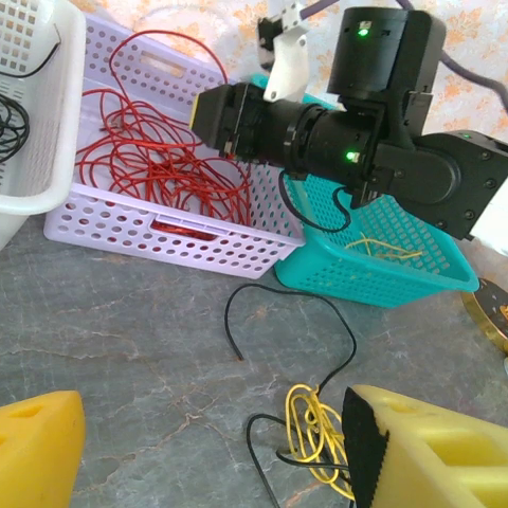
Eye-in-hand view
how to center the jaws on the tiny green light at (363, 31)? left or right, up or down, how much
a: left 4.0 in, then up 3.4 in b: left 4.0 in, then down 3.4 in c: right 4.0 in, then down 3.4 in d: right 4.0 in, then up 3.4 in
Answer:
d
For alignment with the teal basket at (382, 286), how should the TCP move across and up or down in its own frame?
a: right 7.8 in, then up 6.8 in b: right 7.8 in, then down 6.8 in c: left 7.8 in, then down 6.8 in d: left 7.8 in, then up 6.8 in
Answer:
b
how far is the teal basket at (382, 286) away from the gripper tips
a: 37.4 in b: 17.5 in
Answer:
b
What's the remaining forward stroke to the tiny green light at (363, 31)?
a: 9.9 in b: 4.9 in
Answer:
a
